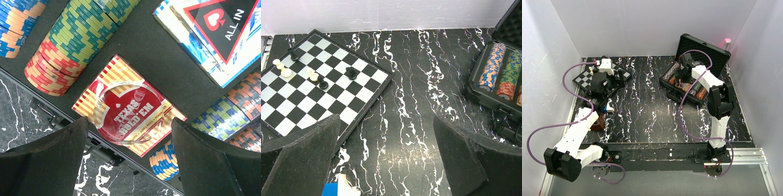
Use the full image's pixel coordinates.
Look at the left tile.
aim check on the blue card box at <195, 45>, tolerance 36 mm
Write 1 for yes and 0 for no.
0
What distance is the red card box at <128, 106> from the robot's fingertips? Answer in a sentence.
The red card box at <128, 106> is 14 mm away.
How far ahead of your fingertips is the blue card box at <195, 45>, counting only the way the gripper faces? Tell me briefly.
33 mm along the approach axis.
